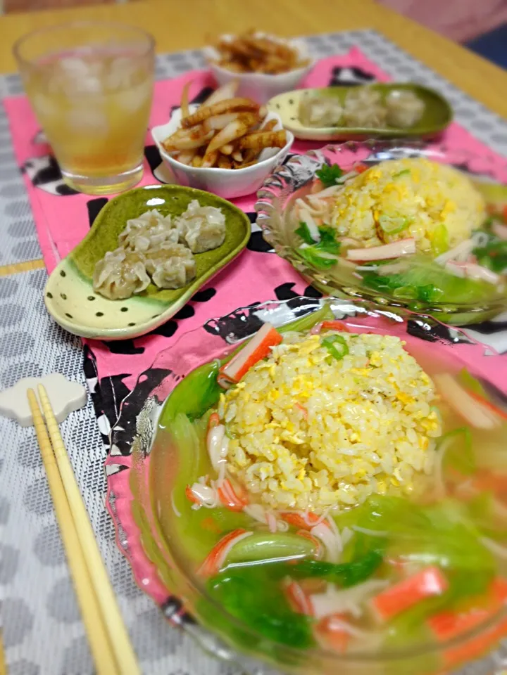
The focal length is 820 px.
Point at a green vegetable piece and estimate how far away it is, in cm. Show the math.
Location: (429, 284)
Edges: (362, 277), (495, 291)
Size in the image = √((495 - 362)² + (291 - 277)²) = 134 px
Real size ≈ 8.1 cm
Depth = focal length · real size / size in the image = 820 · 8.1 / 134 = 49.6 cm
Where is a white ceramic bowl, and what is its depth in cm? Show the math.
Location: (222, 176)
Edges: (161, 156), (272, 170)
Size in the image = √((272 - 161)² + (170 - 156)²) = 112 px
Real size ≈ 7.7 cm
Depth = focal length · real size / size in the image = 820 · 7.7 / 112 = 56.4 cm
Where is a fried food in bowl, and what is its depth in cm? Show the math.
Location: (223, 142)
Edges: (154, 139), (289, 145)
Size in the image = √((289 - 154)² + (145 - 139)²) = 135 px
Real size ≈ 9.3 cm
Depth = focal length · real size / size in the image = 820 · 9.3 / 135 = 56.5 cm
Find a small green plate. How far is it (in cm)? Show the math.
Location: (153, 300)
Edges: (54, 318), (230, 203)
Size in the image = √((230 - 54)² + (318 - 203)²) = 210 px
Real size ≈ 12.7 cm
Depth = focal length · real size / size in the image = 820 · 12.7 / 210 = 49.6 cm
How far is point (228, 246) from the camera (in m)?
0.520
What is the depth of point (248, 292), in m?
0.515
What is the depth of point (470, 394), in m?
0.436
